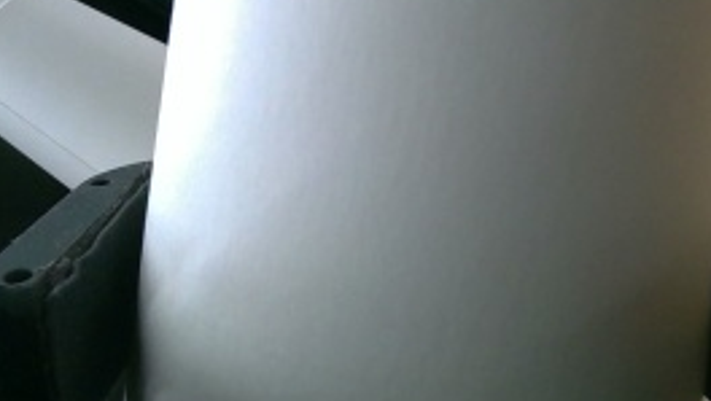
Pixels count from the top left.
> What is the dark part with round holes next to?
It is next to the large, smooth grey surface.
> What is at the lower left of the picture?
A dark part with round holes
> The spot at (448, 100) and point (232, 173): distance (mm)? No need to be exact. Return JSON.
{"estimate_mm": 23}
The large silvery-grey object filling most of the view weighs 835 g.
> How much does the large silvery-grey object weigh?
835 g
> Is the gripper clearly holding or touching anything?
Can't tell from this view
